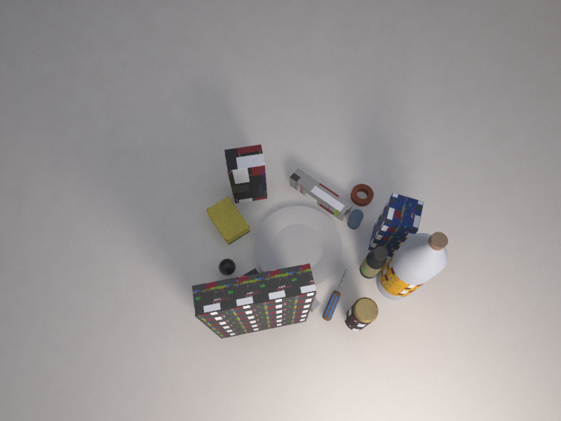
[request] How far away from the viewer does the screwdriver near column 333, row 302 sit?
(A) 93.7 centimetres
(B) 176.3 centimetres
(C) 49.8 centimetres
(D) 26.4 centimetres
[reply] (A) 93.7 centimetres
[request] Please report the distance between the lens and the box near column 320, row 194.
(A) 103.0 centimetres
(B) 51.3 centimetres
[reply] (A) 103.0 centimetres
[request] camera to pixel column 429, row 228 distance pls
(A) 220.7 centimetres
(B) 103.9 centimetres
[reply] (B) 103.9 centimetres
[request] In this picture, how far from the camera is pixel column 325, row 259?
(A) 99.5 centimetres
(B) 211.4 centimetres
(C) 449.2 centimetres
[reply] (A) 99.5 centimetres
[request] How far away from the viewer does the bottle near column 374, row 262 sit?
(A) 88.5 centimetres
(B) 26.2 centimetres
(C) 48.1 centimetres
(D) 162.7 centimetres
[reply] (A) 88.5 centimetres
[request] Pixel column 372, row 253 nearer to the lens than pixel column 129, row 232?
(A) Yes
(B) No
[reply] (A) Yes
